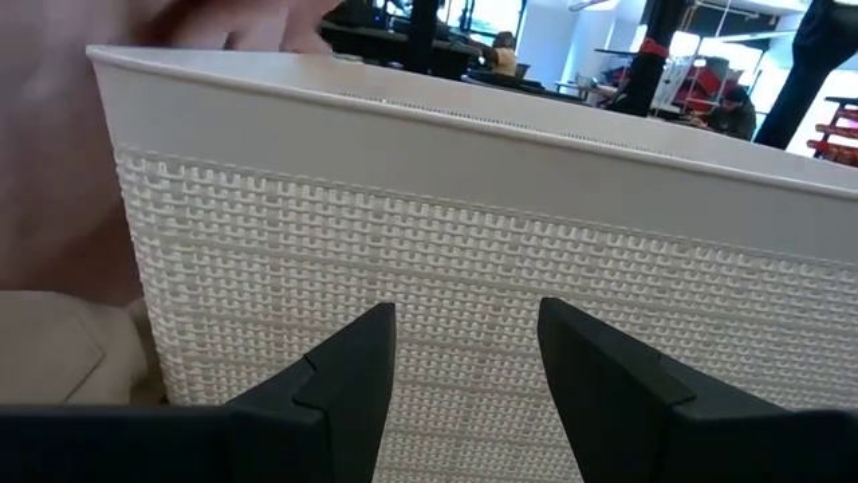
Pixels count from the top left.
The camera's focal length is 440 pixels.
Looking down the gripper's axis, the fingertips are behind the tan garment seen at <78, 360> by three centimetres.
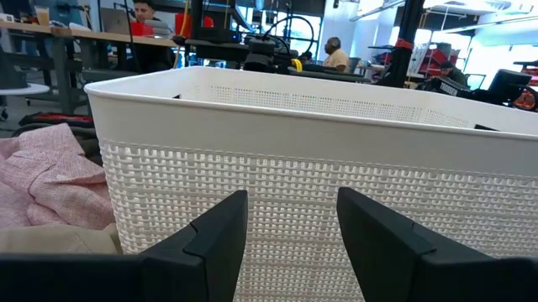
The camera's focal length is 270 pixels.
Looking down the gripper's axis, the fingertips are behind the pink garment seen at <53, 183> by ten centimetres.
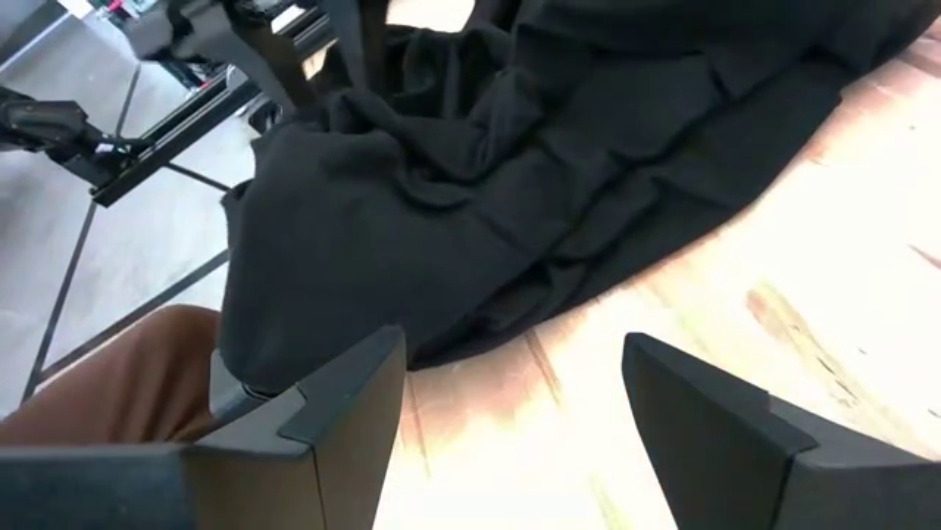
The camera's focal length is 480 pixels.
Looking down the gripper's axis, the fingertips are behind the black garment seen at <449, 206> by twelve centimetres.
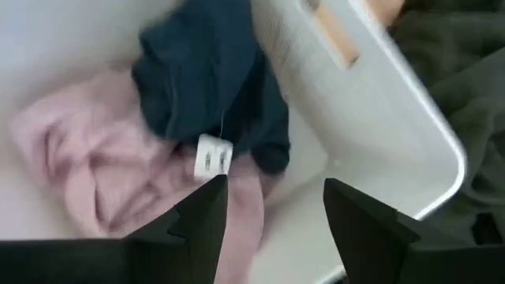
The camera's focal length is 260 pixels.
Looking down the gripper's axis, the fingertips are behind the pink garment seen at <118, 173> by thirteen centimetres.
